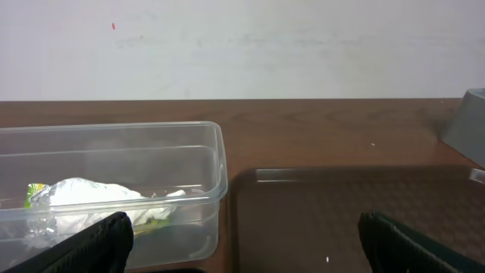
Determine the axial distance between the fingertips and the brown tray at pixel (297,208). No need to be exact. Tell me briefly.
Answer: 18 centimeters or so.
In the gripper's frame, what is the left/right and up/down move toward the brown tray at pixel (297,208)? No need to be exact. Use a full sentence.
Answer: Move the gripper 7 centimeters to the right and 15 centimeters down.
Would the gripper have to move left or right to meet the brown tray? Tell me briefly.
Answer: Right for the brown tray.
